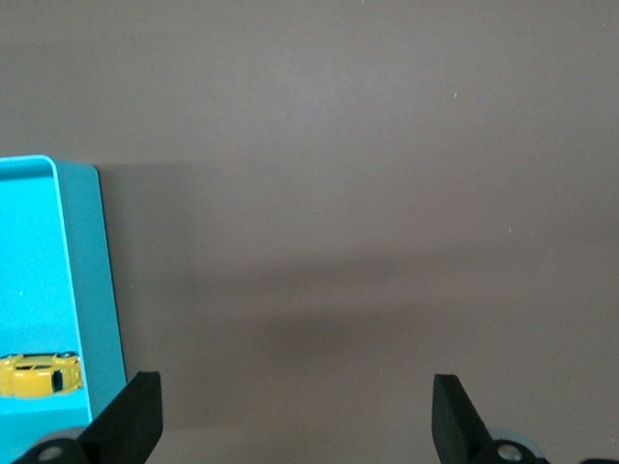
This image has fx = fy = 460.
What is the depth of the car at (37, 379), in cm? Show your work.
True size ≈ 4.9 cm
Opposite edges: (36, 355), (38, 398)
Apparent size = √((38 - 36)² + (398 - 355)²) = 43 px
Distance from the camera = focal length · true size / apparent size = 460 · 4.9 / 43 = 52.4 cm
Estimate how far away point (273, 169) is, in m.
0.550
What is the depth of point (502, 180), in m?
0.555
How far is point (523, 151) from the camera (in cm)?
55.2
